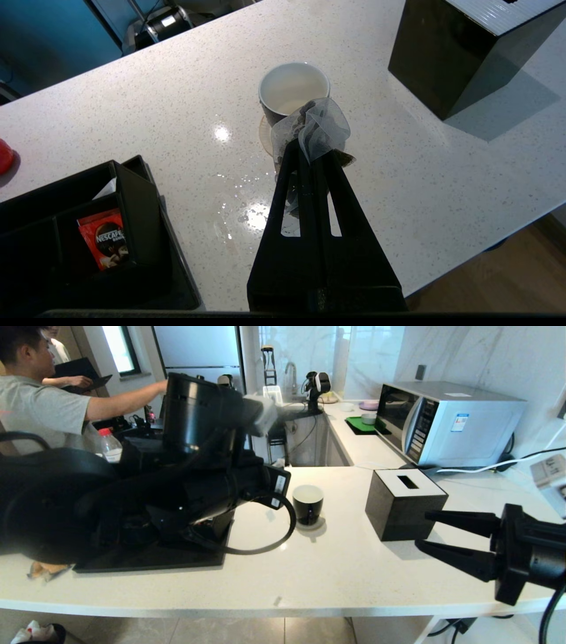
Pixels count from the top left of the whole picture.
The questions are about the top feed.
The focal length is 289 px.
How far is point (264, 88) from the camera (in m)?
0.377
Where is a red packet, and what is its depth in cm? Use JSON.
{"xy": [104, 237], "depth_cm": 33.6}
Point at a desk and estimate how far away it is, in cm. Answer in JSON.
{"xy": [176, 109], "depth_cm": 48.9}
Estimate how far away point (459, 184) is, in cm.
38.5
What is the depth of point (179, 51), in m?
0.558
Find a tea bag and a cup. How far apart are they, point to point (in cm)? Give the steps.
Tea bag: pixel (316, 125), depth ≈ 13.0 cm
Cup: pixel (294, 90), depth ≈ 38.5 cm
Offset across the image ≈ 7.9 cm
Depth offset = 38.5 − 13.0 = 25.5 cm
Straight-line distance = √(offset across the image² + depth offset²) = √(7.9² + 25.5²) = 26.7 cm
